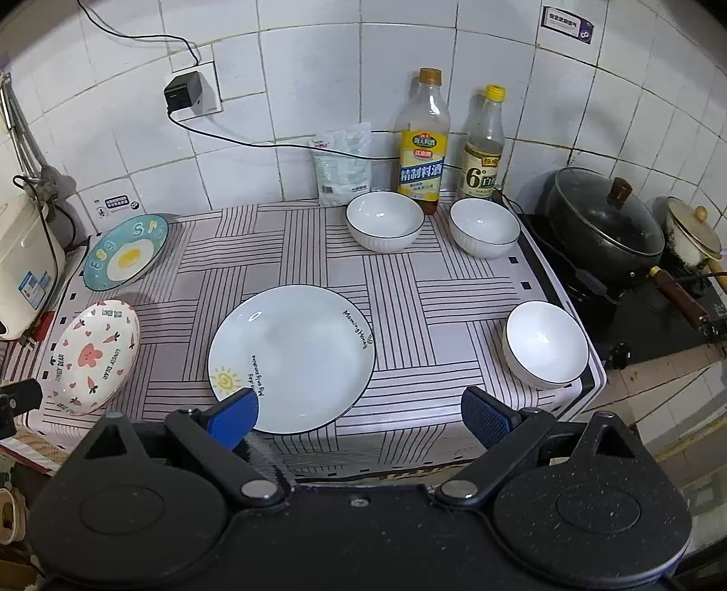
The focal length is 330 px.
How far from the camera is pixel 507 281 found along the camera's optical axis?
19.91 inches

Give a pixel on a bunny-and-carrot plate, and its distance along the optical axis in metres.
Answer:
(93, 357), 0.413 metres

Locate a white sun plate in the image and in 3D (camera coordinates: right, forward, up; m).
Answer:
(293, 357), at (-0.083, 0.421, -0.056)

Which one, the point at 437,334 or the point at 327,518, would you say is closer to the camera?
the point at 327,518

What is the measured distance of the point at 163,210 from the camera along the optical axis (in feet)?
1.973

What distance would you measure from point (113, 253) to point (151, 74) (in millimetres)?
361

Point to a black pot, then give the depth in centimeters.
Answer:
[605, 223], 53.5 centimeters

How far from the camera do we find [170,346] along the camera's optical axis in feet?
1.418

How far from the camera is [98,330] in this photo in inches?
17.32

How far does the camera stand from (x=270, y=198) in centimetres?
62.9

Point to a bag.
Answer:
[343, 164]

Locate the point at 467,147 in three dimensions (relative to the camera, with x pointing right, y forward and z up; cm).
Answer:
(18.7, 51.1, 28.7)

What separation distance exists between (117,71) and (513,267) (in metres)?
0.768

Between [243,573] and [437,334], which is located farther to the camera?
[437,334]

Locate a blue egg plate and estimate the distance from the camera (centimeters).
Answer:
(125, 252), 54.9 centimeters

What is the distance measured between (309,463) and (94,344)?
39.8cm

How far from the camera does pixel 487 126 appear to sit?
0.471 metres

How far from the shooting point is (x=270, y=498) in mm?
53

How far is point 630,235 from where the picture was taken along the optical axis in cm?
48.0

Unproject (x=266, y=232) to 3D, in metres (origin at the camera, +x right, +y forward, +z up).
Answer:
(-0.164, 0.573, 0.144)

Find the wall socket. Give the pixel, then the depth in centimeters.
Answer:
(212, 94), 43.1 centimeters

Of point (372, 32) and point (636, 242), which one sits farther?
point (636, 242)

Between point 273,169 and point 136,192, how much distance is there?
0.975 ft
